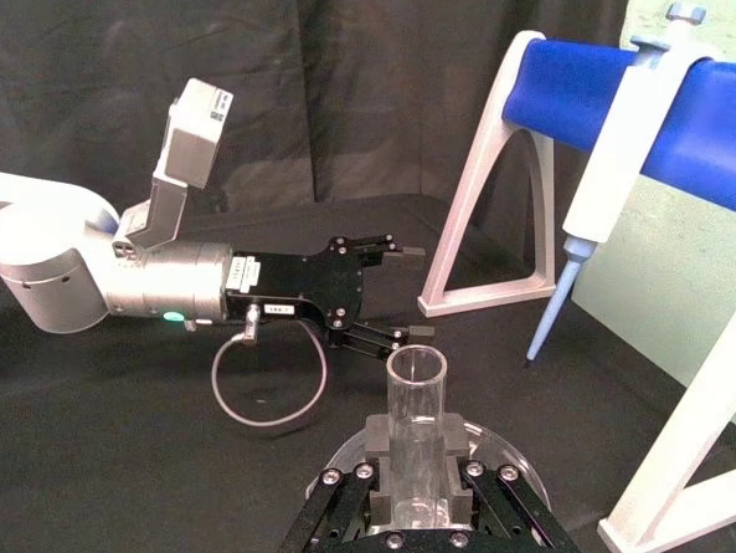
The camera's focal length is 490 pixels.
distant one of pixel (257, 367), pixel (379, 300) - Pixel (379, 300).
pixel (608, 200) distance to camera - 0.293 meters.
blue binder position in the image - Not in the image.
